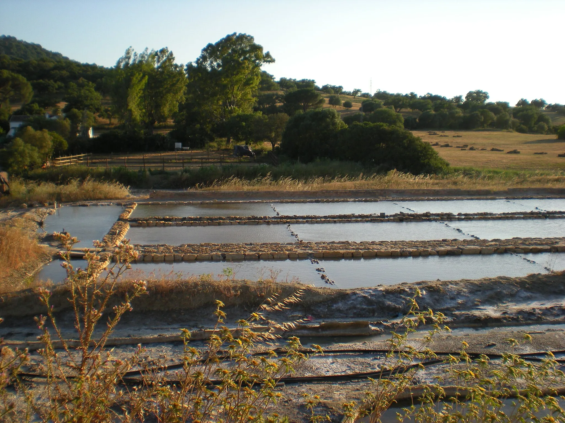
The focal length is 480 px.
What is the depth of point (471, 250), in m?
9.664
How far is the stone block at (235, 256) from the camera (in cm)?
913.3
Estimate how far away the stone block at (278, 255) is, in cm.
921.9
